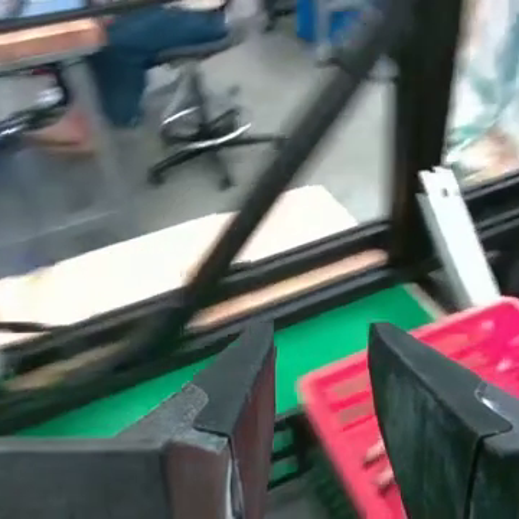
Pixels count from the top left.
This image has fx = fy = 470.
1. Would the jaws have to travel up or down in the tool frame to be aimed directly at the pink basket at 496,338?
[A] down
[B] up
[A] down
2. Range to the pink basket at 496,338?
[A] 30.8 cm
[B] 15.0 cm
[A] 30.8 cm
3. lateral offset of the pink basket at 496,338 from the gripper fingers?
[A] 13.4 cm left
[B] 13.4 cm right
[B] 13.4 cm right
